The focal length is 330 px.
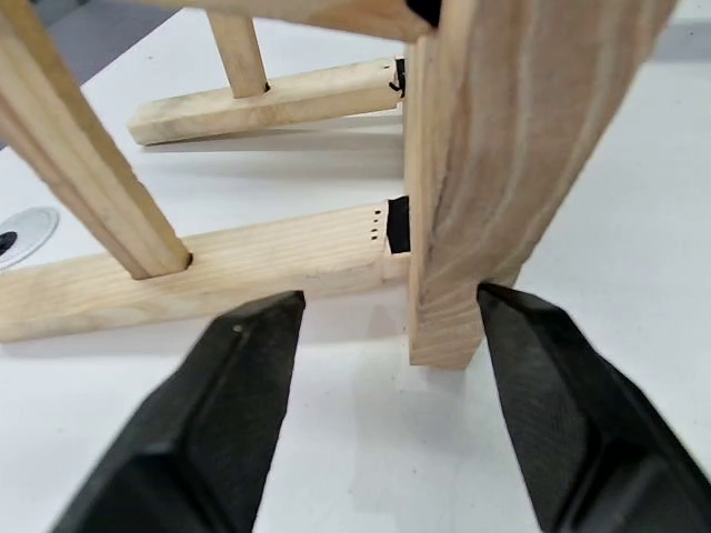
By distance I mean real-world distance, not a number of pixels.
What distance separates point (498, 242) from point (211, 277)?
13.5cm

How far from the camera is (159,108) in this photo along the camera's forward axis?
0.938ft

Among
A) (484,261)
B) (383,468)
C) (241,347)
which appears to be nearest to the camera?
(241,347)

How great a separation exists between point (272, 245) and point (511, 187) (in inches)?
4.85

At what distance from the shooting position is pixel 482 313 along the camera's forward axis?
0.090 meters

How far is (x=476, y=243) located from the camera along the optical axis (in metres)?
0.083

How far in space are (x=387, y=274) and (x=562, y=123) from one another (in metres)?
0.107

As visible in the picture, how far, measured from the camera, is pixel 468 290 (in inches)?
3.92

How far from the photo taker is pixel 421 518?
0.120m

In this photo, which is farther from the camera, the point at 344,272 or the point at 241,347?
the point at 344,272

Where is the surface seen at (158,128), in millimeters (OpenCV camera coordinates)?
(-182, -130, 282)

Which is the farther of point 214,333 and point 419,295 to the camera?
point 419,295

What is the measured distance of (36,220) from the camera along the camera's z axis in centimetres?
25.8

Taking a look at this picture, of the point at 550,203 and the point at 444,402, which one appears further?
the point at 444,402

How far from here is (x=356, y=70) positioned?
0.814 ft

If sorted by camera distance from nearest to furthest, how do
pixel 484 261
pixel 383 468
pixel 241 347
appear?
pixel 241 347, pixel 484 261, pixel 383 468

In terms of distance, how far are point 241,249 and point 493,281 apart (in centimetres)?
12.5

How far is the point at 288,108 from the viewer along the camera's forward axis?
10.02 inches

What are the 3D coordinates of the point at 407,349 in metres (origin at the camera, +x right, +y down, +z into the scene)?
(0.015, 0.031, 0.157)

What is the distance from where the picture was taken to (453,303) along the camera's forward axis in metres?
0.108

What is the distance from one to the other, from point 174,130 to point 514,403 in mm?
326

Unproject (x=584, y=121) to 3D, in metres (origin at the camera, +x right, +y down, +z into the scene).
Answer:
(0.038, -0.029, 0.061)

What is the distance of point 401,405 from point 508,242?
90 mm
